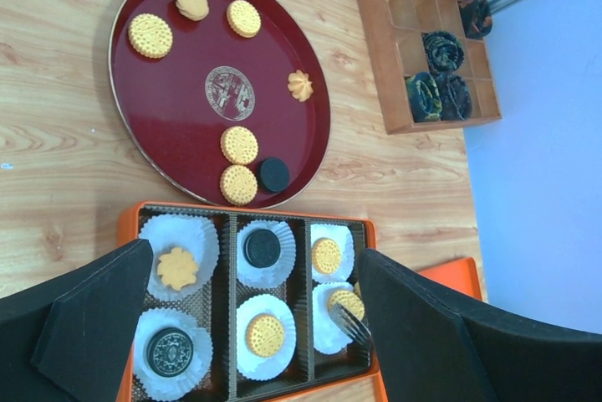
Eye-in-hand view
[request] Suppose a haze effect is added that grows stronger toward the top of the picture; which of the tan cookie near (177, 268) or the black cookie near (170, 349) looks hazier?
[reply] the tan cookie
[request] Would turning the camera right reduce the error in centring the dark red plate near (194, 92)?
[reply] no
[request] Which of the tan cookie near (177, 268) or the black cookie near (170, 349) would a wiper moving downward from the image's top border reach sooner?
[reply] the tan cookie
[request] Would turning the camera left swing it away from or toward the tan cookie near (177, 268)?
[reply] toward
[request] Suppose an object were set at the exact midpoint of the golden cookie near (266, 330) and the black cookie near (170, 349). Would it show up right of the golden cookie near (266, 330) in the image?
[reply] no
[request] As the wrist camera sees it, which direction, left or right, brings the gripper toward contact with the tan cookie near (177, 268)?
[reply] left
